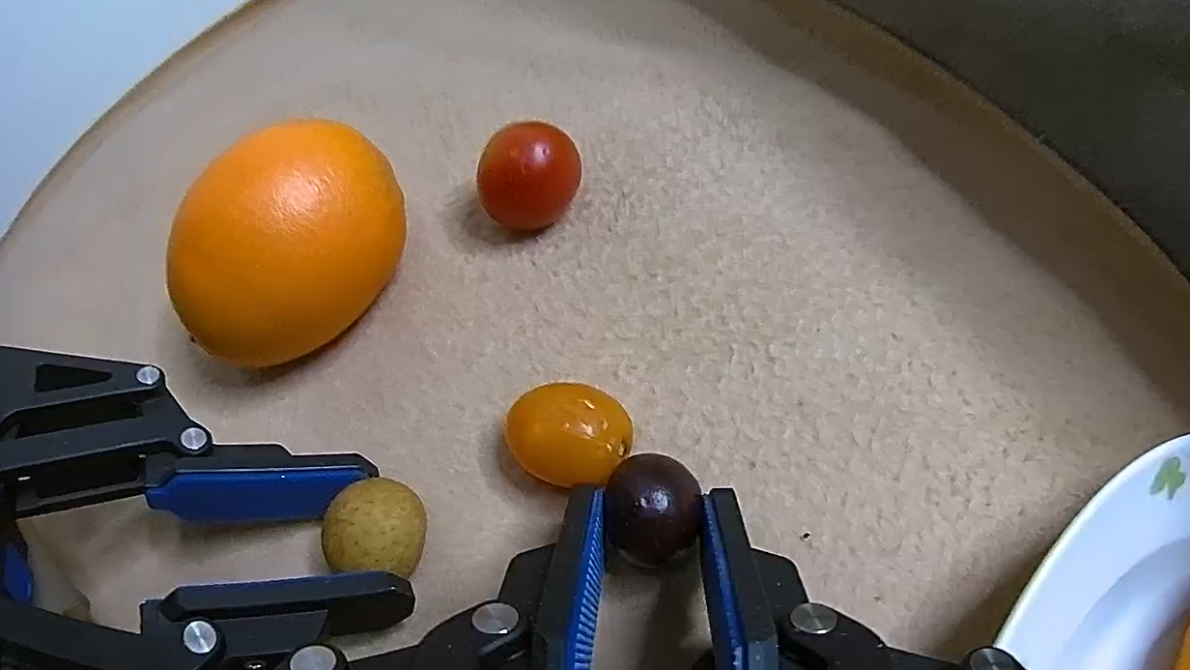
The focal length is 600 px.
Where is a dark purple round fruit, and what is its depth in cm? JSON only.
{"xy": [653, 518], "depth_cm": 11.4}
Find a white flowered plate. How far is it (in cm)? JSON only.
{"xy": [1115, 576], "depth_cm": 10.0}
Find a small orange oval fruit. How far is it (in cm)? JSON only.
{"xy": [569, 433], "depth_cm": 12.5}
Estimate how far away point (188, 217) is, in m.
0.119
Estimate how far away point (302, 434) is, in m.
0.147
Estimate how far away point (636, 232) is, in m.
0.167
